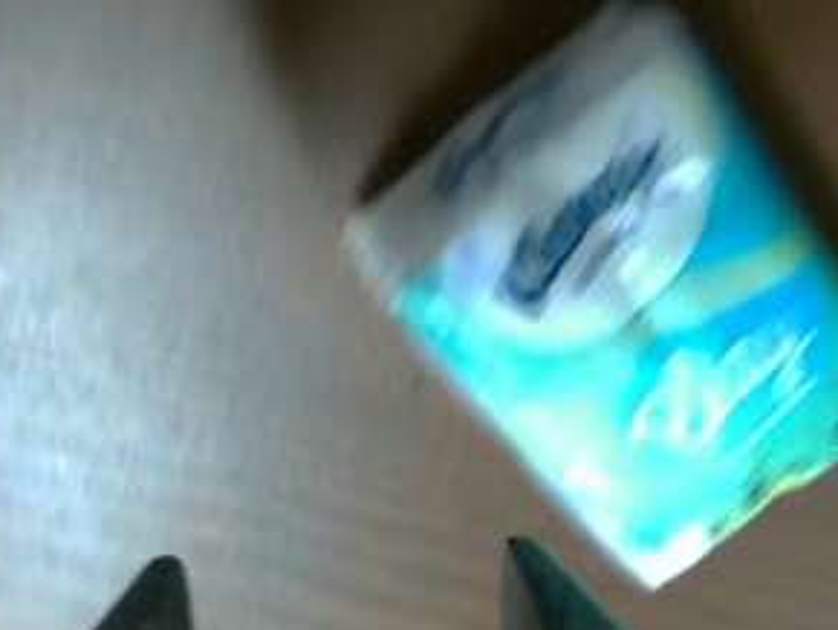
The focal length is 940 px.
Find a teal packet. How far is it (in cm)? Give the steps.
Position in the image: (605, 275)
Opposite edges: (475, 406), (786, 191)
Size in the image = √((786 − 475)² + (406 − 191)²) = 378 px
Real size ≈ 5.1 cm
Depth = focal length × real size ÷ size in the image = 940 × 5.1 ÷ 378 = 12.7 cm
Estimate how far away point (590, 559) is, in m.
0.182
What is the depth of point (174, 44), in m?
0.136
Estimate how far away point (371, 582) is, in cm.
18.0
